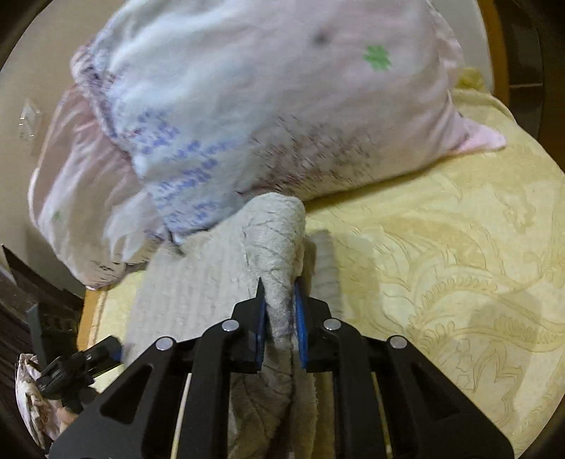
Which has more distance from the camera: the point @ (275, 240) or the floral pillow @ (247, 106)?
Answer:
the floral pillow
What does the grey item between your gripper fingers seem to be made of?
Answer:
Soft fabric
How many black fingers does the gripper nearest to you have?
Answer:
Two fingers
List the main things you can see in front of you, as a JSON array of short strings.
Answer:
["floral pillows", "yellow patterned bedding", "grey cloth", "black gripper fingers", "camera", "light switch"]
